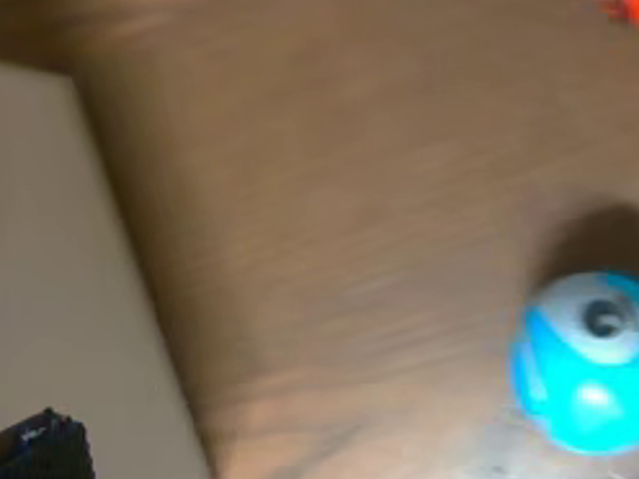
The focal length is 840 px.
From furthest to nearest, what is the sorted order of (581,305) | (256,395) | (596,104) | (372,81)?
(256,395), (372,81), (596,104), (581,305)

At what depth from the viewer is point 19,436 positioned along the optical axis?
0.10m

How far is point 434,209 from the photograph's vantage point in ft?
1.05

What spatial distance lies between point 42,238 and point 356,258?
112mm

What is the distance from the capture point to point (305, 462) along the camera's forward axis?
0.34m

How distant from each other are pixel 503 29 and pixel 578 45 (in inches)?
1.14

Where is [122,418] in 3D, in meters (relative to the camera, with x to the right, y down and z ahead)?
(-0.068, 0.063, 0.321)

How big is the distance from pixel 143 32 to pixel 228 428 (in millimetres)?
167

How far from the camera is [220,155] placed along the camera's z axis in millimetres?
351

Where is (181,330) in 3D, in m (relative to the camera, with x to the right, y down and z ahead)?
(-0.054, 0.037, 0.360)

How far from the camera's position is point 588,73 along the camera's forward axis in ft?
0.97

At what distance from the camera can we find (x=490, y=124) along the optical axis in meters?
0.31

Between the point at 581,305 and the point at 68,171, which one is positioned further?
the point at 68,171

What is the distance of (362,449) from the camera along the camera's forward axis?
33.3 centimetres

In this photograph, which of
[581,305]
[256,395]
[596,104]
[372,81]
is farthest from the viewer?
[256,395]

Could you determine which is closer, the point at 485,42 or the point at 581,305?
the point at 581,305

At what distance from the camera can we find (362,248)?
33.0cm

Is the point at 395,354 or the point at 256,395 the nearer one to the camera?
the point at 395,354

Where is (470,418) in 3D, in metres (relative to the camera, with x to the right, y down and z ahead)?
(0.058, 0.068, 0.316)

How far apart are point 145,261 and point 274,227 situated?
2.31 inches

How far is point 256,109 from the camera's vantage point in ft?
1.13

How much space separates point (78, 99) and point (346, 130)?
0.12m

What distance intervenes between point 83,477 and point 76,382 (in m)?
0.21
